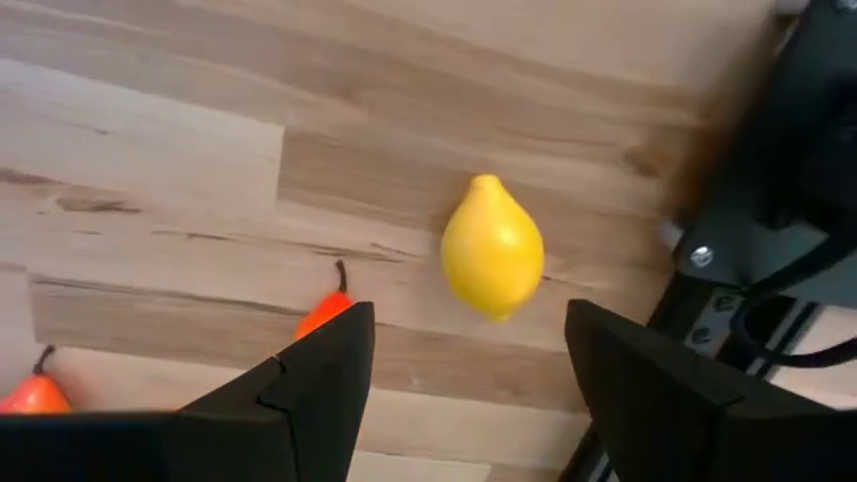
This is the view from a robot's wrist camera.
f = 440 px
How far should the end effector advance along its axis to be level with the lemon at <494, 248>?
Roughly 6.4 centimetres ahead of the tips.
